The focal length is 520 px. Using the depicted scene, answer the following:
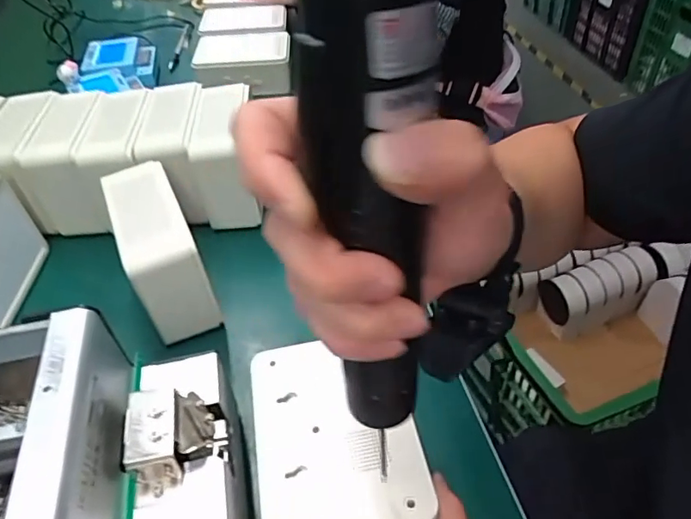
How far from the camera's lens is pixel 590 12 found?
6.889 ft

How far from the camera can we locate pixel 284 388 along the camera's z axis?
36.0 centimetres

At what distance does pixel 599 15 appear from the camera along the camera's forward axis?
6.580ft

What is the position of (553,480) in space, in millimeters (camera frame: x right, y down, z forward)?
(181, 192, 451)

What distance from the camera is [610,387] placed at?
1031 mm

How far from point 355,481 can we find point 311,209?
0.214 m

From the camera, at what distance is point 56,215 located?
1.766 ft

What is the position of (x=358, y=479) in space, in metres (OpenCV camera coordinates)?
(0.008, 0.133, 0.312)

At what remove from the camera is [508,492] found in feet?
1.150

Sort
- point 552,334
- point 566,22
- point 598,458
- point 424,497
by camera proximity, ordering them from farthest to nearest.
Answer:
point 566,22 > point 552,334 > point 598,458 > point 424,497

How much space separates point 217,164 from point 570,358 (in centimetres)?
86.8

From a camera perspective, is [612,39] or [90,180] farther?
[612,39]

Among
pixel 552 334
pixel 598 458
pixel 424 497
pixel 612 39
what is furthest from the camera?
pixel 612 39

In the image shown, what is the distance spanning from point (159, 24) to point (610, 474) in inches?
40.10

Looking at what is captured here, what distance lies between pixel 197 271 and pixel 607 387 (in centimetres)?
92.5

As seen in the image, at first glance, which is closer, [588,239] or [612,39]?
[588,239]

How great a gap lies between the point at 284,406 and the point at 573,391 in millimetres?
872

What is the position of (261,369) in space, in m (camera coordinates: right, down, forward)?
(-0.060, 0.079, 0.372)

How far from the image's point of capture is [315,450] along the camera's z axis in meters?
0.329

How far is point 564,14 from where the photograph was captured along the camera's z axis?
7.379ft

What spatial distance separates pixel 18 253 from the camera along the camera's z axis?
0.523 metres

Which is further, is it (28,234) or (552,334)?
(552,334)

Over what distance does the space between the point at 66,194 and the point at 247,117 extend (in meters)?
0.429
